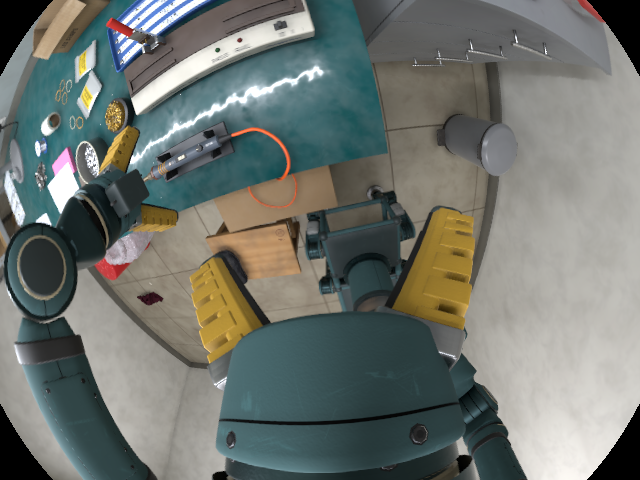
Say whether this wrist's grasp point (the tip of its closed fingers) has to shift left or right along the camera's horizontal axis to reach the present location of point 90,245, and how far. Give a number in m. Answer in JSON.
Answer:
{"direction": "left", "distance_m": 0.191}

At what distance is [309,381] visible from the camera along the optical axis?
0.03m

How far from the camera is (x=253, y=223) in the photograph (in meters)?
0.80

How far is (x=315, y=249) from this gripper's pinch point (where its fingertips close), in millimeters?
750

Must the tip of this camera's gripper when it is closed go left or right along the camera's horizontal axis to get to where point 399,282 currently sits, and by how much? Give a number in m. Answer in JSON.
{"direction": "right", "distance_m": 0.023}

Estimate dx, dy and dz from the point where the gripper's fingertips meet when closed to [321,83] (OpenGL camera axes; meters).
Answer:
(-0.002, 0.250, -0.157)

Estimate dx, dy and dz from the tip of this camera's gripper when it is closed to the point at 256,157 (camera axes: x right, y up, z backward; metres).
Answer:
(-0.113, 0.149, -0.225)

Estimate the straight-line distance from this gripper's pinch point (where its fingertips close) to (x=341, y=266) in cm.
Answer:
71.9

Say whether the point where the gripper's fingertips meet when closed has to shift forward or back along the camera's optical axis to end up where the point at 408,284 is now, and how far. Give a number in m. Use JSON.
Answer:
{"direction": "back", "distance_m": 0.051}

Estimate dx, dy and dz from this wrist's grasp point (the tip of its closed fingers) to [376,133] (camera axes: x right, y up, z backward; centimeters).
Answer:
(9.0, 18.5, -20.5)

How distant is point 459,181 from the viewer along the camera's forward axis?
1.13 m

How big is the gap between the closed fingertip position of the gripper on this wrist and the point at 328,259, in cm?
69.2

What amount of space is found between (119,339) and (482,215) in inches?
152.66

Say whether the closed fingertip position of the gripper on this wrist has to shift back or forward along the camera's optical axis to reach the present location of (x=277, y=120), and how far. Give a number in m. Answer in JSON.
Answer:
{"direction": "forward", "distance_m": 0.190}

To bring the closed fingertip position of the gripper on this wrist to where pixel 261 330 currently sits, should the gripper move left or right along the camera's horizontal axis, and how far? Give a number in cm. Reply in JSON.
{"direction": "left", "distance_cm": 1.8}

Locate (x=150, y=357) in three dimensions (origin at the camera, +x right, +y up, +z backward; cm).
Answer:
(-229.1, -158.8, -198.2)

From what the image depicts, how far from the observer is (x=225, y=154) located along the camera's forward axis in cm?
33.0

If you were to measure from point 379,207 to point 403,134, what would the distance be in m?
0.45

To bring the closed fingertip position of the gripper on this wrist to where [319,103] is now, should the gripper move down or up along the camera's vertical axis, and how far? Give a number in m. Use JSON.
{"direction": "up", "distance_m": 0.222}

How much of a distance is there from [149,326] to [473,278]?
3.79 m
